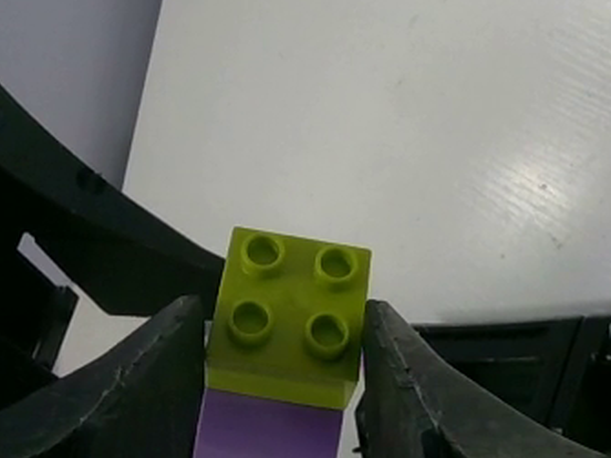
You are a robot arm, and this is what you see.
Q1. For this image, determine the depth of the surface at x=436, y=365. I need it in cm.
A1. 10.5 cm

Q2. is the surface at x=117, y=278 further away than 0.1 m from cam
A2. Yes

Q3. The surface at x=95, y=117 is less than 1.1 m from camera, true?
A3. Yes

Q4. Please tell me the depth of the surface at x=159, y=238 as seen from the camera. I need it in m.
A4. 0.214 m

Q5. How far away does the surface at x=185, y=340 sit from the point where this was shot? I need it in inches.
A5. 5.0 in

